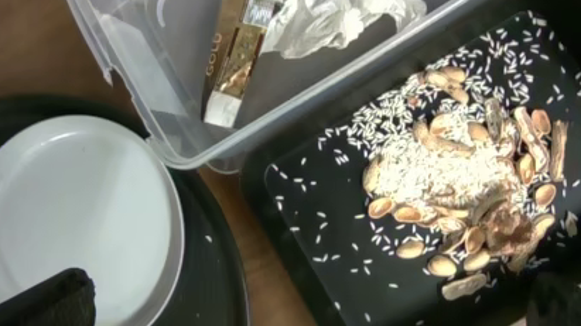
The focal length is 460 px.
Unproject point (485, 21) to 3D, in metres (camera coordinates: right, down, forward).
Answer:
(0.149, -0.107, 0.335)

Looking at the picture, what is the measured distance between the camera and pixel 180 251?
34.9 cm

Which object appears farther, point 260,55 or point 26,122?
point 26,122

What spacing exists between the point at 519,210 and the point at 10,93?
426mm

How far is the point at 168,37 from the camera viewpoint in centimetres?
37.6

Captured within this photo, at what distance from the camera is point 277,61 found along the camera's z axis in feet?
1.181

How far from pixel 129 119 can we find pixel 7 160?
0.351ft

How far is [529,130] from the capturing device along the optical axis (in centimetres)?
32.9

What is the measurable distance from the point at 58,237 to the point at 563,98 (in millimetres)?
411

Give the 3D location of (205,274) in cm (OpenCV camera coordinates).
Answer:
(-6.5, 8.6, 36.8)

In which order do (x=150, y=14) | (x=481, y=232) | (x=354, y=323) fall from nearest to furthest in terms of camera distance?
(x=481, y=232) < (x=354, y=323) < (x=150, y=14)

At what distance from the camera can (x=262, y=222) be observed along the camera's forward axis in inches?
13.17

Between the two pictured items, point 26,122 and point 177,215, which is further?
point 26,122

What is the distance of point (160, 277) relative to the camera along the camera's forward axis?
14.57 inches

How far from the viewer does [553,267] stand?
32.7 cm

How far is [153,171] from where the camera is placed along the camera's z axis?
0.372 meters

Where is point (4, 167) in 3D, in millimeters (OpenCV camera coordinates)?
(-232, 3, 382)

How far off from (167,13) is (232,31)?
0.242ft

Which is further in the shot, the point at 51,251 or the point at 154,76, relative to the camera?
the point at 51,251

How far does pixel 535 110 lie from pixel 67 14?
15.52 inches

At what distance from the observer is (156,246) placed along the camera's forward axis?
373 mm

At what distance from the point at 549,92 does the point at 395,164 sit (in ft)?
0.416

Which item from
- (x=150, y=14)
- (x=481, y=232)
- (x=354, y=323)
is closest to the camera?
(x=481, y=232)
